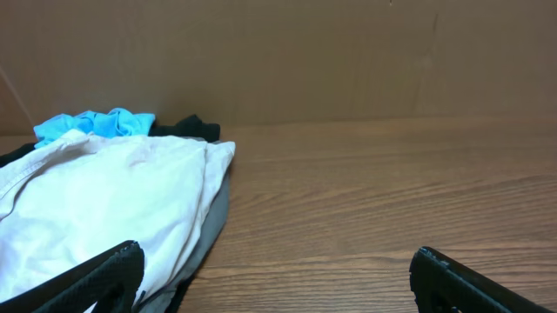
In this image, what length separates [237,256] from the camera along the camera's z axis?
307mm

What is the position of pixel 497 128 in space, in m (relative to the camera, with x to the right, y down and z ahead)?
(0.461, -0.062, 0.593)

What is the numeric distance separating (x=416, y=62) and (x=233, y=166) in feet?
1.414

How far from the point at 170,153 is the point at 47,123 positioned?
0.297 metres

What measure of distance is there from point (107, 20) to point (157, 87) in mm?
134

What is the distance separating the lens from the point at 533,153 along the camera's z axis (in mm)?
496

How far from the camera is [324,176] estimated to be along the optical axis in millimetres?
440

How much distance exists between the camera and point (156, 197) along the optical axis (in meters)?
0.305

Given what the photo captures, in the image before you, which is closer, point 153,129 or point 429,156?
point 429,156

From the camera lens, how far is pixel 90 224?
28.7 centimetres

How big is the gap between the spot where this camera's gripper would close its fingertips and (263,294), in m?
0.198

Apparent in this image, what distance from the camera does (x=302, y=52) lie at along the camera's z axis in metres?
0.545

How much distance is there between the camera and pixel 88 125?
0.507m

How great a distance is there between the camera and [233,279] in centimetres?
28.2

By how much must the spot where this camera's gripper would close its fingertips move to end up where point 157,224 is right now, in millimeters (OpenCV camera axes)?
(-113, 29, 166)

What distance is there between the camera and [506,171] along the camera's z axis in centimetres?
44.7

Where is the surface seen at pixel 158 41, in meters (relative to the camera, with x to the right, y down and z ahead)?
(-0.219, -0.211, 0.509)

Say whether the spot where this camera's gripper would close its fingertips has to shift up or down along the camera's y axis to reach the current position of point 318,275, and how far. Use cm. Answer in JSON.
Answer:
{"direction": "down", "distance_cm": 8.6}

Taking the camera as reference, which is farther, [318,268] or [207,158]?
[207,158]

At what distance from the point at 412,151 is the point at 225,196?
1.123ft

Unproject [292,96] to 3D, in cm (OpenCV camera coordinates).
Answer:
(2.8, -12.8, 59.3)

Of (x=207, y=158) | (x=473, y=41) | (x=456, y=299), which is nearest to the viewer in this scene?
(x=456, y=299)

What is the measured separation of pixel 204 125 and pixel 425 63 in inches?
18.59

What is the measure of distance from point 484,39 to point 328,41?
0.325 meters

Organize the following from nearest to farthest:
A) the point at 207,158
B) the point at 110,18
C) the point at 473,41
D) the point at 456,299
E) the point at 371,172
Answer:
the point at 456,299
the point at 207,158
the point at 371,172
the point at 110,18
the point at 473,41

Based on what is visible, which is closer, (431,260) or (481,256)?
(431,260)

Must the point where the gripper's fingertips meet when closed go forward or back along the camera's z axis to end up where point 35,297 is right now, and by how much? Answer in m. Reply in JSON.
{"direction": "back", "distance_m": 0.037}
